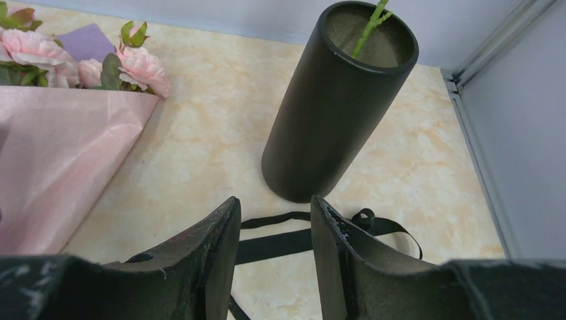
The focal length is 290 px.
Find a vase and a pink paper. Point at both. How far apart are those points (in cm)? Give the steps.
Vase: at (342, 89), depth ≈ 19.1 cm
Pink paper: at (71, 128), depth ≈ 28.3 cm
Gap in the image plane ≈ 25.0 cm
Depth gap = 28.3 − 19.1 = 9.2 cm
Total distance = √(gap in the image plane² + depth gap²) = √(25.0² + 9.2²) = 26.6 cm
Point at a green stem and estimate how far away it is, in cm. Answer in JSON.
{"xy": [376, 20], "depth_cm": 20.4}
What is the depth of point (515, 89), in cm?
45.9
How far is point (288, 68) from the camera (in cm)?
45.9
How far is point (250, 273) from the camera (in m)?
0.309
